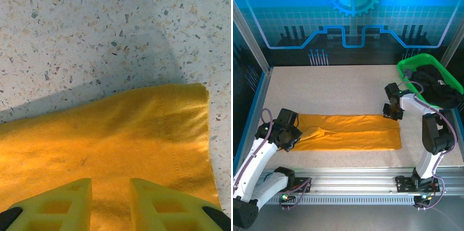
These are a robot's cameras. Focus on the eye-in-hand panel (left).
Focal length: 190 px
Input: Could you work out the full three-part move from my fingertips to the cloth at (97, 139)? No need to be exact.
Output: left by 1 cm, up by 0 cm, forward by 4 cm
